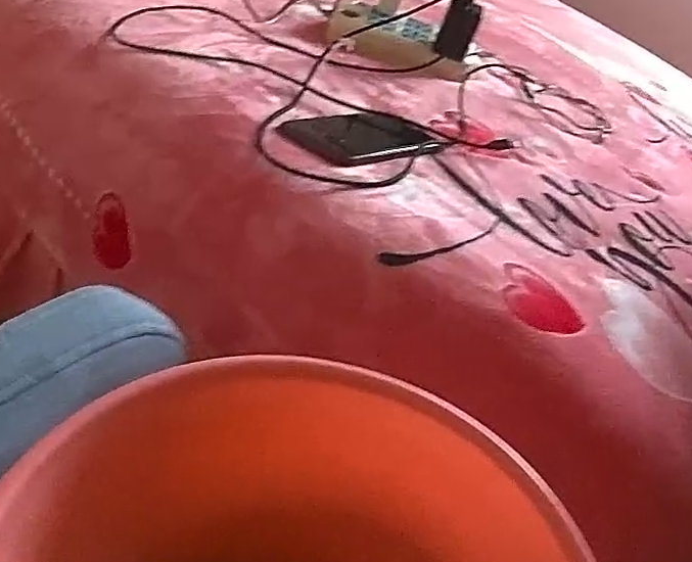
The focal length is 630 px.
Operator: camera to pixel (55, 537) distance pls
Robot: Looks like 17.2 centimeters.
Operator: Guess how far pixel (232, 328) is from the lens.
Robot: 36.9 centimeters, roughly.
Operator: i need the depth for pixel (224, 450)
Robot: It's roughly 23.2 centimeters from the lens.
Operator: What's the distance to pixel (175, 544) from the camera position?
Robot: Estimated at 26.3 centimeters.
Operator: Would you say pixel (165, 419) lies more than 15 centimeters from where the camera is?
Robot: Yep
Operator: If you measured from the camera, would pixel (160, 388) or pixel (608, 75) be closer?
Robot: It looks like pixel (160, 388) is nearer.
